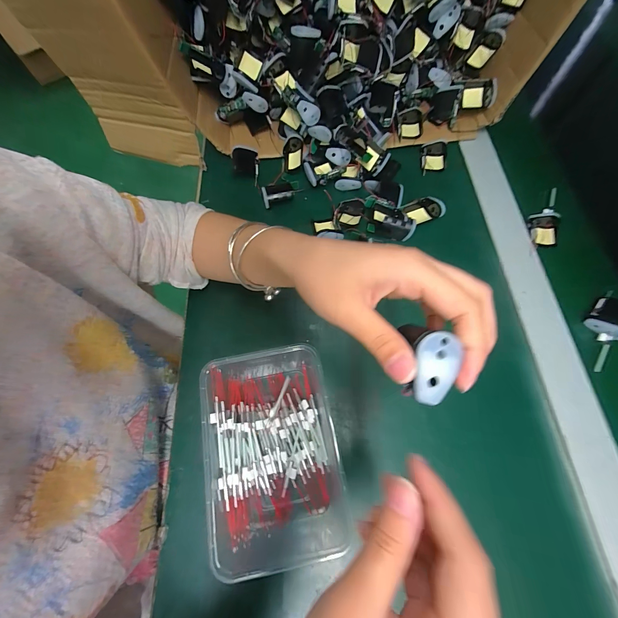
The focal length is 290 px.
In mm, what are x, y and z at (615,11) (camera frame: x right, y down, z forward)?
(656, -637, 619)

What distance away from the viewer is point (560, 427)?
296 millimetres

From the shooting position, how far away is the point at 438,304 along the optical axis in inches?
5.69

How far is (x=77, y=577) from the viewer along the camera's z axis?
18.3 cm

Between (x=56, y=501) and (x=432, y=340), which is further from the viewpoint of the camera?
(x=56, y=501)

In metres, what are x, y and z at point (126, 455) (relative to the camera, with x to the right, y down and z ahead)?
(-0.149, 0.119, 0.235)

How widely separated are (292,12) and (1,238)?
0.400m

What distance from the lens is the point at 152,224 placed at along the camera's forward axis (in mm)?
262

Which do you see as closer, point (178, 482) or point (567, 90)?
point (178, 482)

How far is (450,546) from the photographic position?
0.112 m

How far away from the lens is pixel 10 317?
0.574 ft

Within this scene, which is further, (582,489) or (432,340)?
(582,489)

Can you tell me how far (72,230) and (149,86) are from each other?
247 millimetres

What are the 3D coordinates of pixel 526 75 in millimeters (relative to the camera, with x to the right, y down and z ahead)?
(275, -295, 365)

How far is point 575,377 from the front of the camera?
310 mm

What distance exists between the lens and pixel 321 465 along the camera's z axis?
0.907ft

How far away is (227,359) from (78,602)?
0.573ft

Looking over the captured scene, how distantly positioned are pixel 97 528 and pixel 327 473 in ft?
0.600

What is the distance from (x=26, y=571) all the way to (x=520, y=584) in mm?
379

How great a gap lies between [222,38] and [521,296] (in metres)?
0.488

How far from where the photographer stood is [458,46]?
15.39 inches

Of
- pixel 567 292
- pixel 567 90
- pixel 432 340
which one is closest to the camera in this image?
pixel 432 340

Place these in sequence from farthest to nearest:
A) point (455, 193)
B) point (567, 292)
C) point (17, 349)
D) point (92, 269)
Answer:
point (455, 193) → point (567, 292) → point (92, 269) → point (17, 349)
